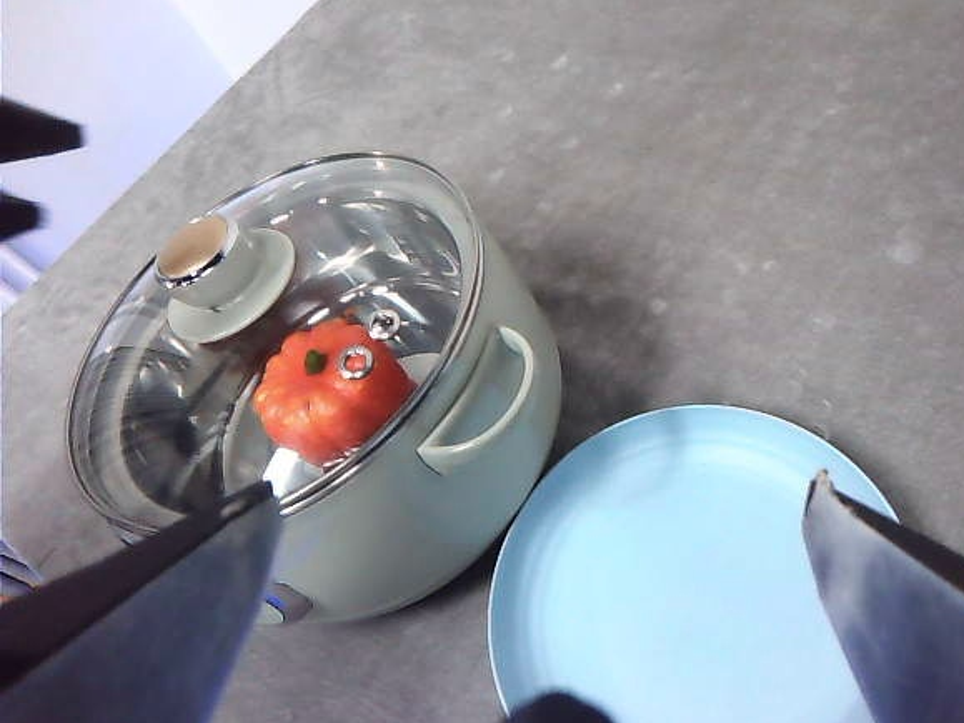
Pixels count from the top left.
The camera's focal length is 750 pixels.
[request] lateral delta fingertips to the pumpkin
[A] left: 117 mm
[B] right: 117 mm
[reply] A
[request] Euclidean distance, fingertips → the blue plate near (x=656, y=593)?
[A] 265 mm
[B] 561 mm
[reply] A
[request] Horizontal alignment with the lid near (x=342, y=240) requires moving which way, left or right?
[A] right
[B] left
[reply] B
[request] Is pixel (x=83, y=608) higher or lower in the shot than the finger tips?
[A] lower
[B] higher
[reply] A
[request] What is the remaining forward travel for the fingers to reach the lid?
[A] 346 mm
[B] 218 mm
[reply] A
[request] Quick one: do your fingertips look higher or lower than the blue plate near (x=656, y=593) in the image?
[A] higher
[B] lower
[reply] A
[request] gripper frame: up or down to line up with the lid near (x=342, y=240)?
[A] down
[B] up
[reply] A
